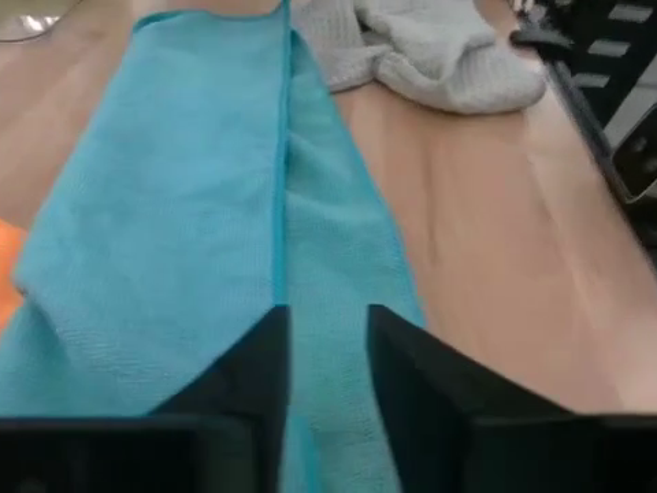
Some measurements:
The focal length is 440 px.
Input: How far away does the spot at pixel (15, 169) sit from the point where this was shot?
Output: 22.9 centimeters.
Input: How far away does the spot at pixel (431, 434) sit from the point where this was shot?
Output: 7.1 centimeters.
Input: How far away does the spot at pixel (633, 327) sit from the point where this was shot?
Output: 20.9 centimeters.
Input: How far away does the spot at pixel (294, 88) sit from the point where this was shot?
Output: 31.1 centimeters.
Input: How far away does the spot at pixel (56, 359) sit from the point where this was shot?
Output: 14.3 centimeters.
